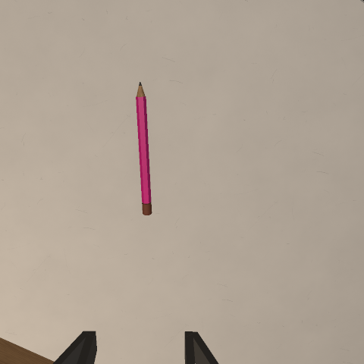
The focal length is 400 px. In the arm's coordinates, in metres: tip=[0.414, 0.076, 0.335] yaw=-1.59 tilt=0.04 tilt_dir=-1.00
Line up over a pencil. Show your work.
Pencil: at (143, 150)
Where the gripper would land: (152, 139)
Error right in the image ≈ -0.010 m
Error up in the image ≈ -0.009 m
Image right, in the arm's axes = (cos(yaw), sin(yaw)) = (cos(-1.59), sin(-1.59)) = (-0.019, -1.000)
Image up, in the arm's axes = (-sin(yaw), cos(yaw)) = (1.000, -0.019)
Move = error right × image right + error up × image up = -0.010 × (-0.019, -1.000) + (-0.009) × (1.000, -0.019) = (-0.009, 0.010) m
New position = tip + move = (0.414, 0.076) + (-0.009, 0.010) = (0.405, 0.086) m
Length of the move = √((-0.009)² + 0.010²) = 0.013 m
Lined up before the move (within 0.02 m)? 0.013 < 0.02, so yes
